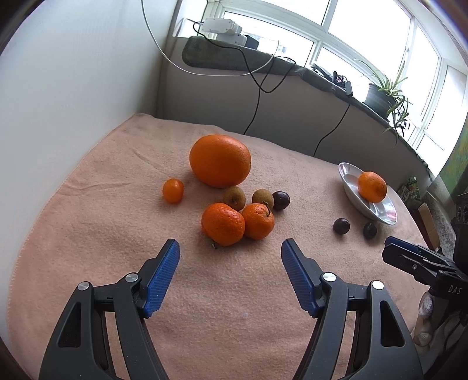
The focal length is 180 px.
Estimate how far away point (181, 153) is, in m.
0.258
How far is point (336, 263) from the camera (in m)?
0.179
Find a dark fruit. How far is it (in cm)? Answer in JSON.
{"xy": [281, 199], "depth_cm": 21.8}
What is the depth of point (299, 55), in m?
0.912
